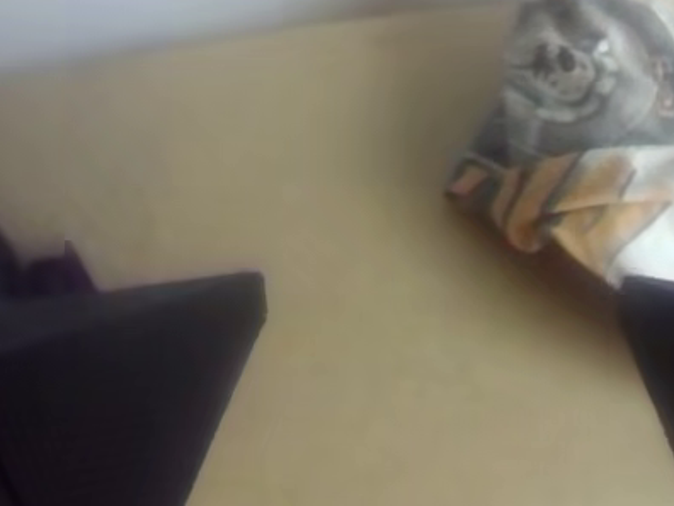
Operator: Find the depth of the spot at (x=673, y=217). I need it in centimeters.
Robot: 21.9 cm
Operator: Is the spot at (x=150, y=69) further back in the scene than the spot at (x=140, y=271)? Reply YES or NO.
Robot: YES
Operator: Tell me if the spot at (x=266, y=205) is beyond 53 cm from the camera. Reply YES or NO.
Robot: NO
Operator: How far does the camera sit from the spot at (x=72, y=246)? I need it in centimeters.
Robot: 39.8 cm
